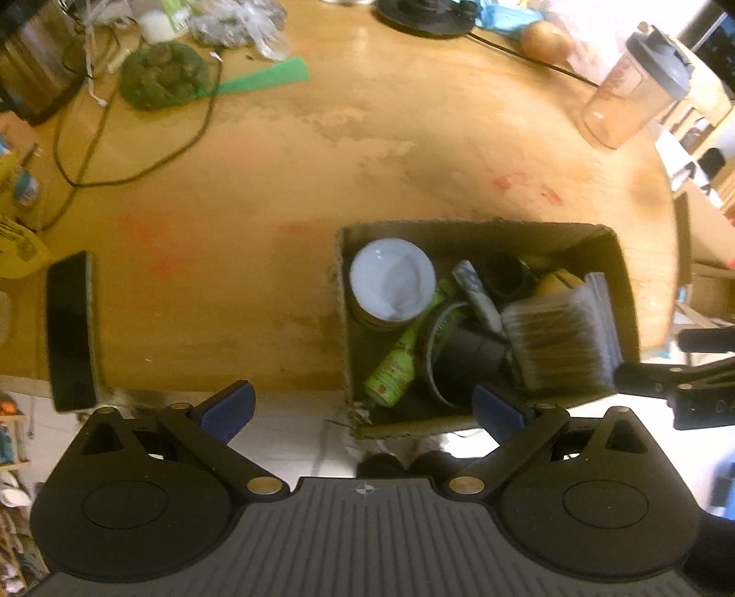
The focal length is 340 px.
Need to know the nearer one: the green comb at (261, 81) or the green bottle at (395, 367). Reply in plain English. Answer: Weighing the green comb at (261, 81) against the green bottle at (395, 367) for camera distance, the nearer is the green bottle.
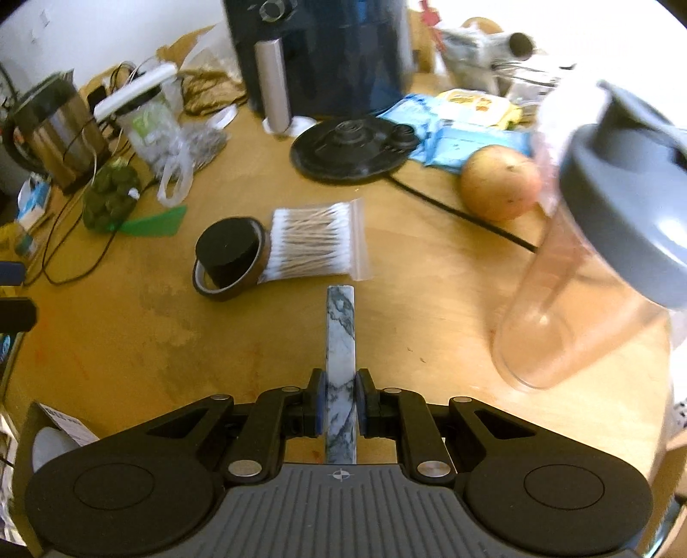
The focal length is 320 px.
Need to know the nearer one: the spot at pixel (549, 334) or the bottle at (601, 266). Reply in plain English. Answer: Weighing the spot at pixel (549, 334) against the bottle at (601, 266) for camera distance, the nearer is the bottle at (601, 266).
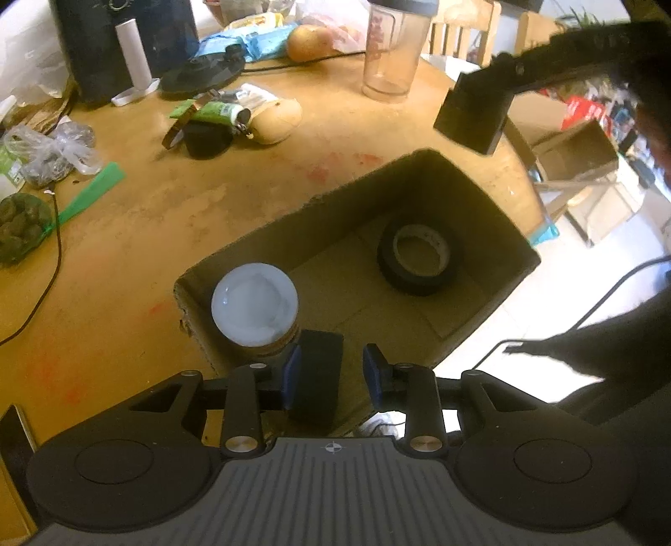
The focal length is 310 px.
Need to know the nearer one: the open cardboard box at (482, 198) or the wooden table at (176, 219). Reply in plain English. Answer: Weighing the open cardboard box at (482, 198) against the wooden table at (176, 219) for camera distance, the nearer is the open cardboard box.
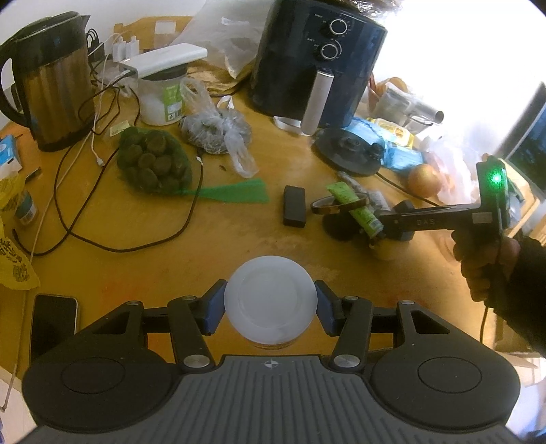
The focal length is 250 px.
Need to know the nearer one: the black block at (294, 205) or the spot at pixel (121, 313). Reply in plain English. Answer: Weighing the black block at (294, 205) against the spot at pixel (121, 313) for camera distance, the nearer is the spot at pixel (121, 313).
